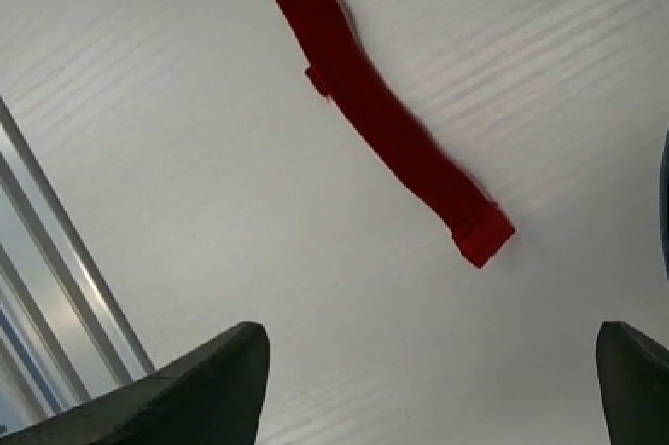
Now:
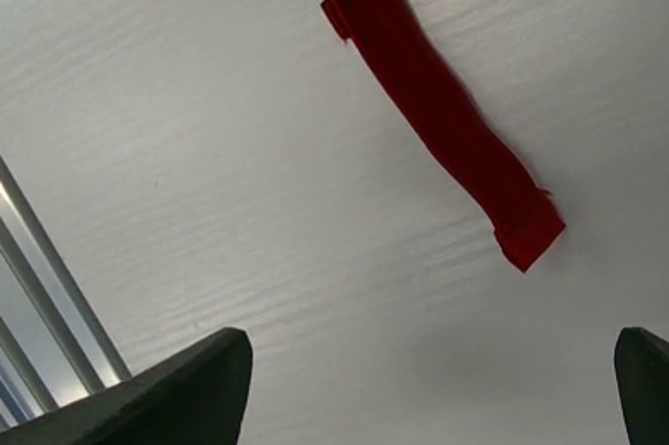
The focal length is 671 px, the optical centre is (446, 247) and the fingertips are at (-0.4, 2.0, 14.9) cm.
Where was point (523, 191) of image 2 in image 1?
[475, 203]
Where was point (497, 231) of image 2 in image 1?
[454, 234]
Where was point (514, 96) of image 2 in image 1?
[462, 132]
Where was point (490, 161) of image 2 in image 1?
[446, 181]
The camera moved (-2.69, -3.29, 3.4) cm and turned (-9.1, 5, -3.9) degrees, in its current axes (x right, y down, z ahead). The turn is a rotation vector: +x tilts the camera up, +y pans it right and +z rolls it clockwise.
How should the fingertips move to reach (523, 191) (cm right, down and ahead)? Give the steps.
Match in image 1: (475, 203)
Lens distortion: small
Corrected for the turn = (475, 203) rotated by (9.1, -5, 3.9) degrees = (423, 94)
Shift in x = 423 - 523 = -100 px
Pixels from centre = 423 - 446 = -23 px
Depth = (focal length × move right - pixels from centre × move ahead) / shift = (671 × (-2.69) - (-23) × 3.4) / (-100) = (-1804.99 - (-78.2)) / (-100) = -1726.79 / (-100) = 17.3 cm
Right of the camera = (x - centre x) × depth / focal length = (523 - 446) × 17.3 / 671 = 2.0 cm
Down from the camera = (y - centre y) × depth / focal length = (191 - 247) × 17.3 / 671 = -1.4 cm
From the fingertips = (right, down, depth) - fingertips = (2.0, -1.4, 17.3) - (-0.4, 2.0, 14.9) = (2.4, -3.4, 2.4) cm
Between the fingers? no
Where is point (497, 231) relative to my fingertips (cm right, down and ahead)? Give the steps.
Match in image 1: (454, 234)
Lens distortion: small
Corrected for the turn = (454, 234) rotated by (9.1, -5, 3.9) degrees = (399, 125)
Shift in y = 125 - 231 = -106 px
Pixels from centre = 125 - 247 = -122 px
Depth = (focal length × move down - pixels from centre × move ahead) / shift = (671 × (-3.29) - (-122) × 3.4) / (-106) = (-2207.59 - (-414.8)) / (-106) = -1792.79 / (-106) = 16.9 cm
Right of the camera = (x - centre x) × depth / focal length = (497 - 446) × 16.9 / 671 = 1.3 cm
Down from the camera = (y - centre y) × depth / focal length = (231 - 247) × 16.9 / 671 = -0.4 cm
From the fingertips = (right, down, depth) - fingertips = (1.3, -0.4, 16.9) - (-0.4, 2.0, 14.9) = (1.7, -2.4, 2.0) cm
Between the fingers? no
